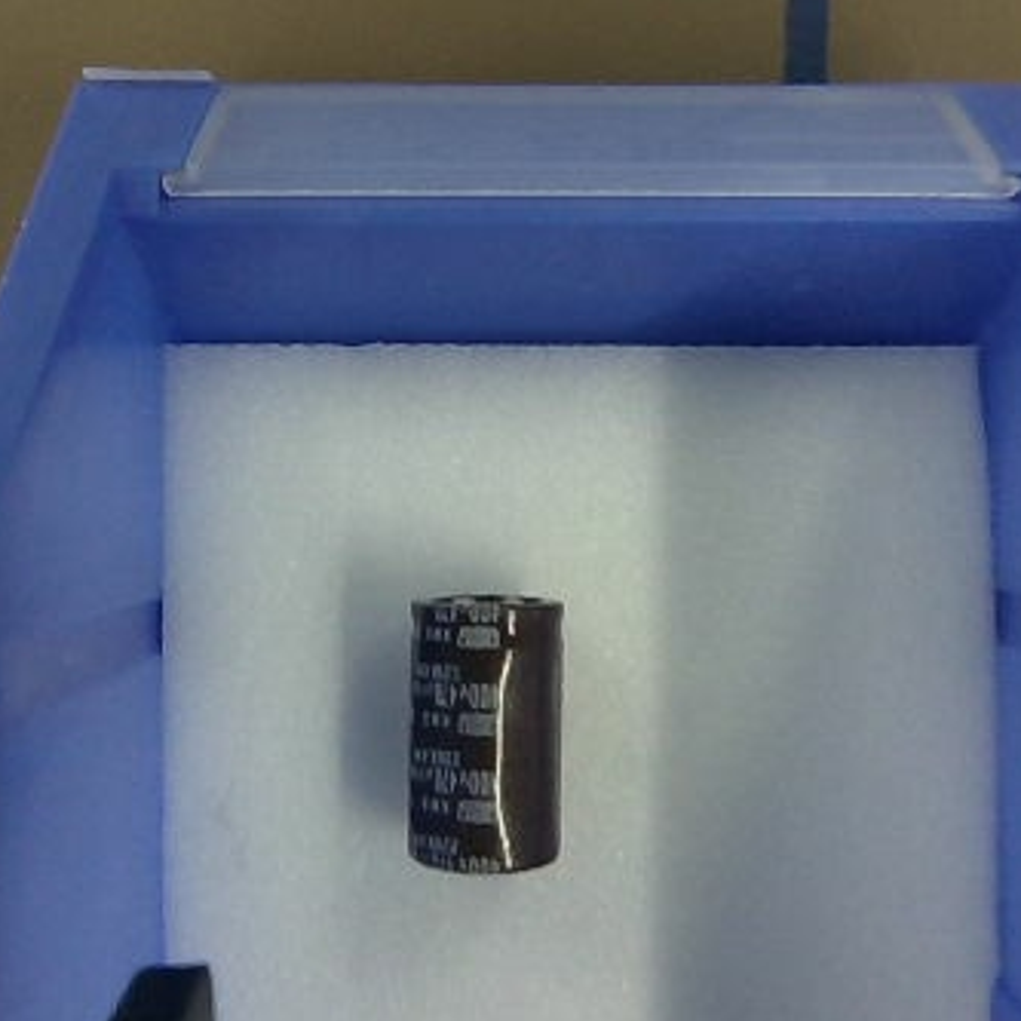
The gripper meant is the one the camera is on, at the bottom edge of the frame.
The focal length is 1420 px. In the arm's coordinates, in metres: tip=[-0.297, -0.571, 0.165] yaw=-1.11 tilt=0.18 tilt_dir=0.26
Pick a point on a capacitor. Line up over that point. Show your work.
Capacitor: pixel (485, 669)
Spot straight below the gripper: (573, 805)
Error right in the image ≈ -0.017 m
Error up in the image ≈ 0.029 m
Image right, in the arm's axes = (cos(yaw), sin(yaw)) = (cos(-1.11), sin(-1.11)) = (0.445, -0.896)
Image up, in the arm's axes = (-sin(yaw), cos(yaw)) = (0.896, 0.445)
Move = error right × image right + error up × image up = -0.017 × (0.445, -0.896) + 0.029 × (0.896, 0.445) = (0.018, 0.028) m
Goal = tip + move = (-0.297, -0.571) + (0.018, 0.028) = (-0.279, -0.543) m
Distance to move = √(0.018² + 0.028²) = 0.033 m
Lined up before the move (within 0.02 m)? 0.033 ≥ 0.02, so no
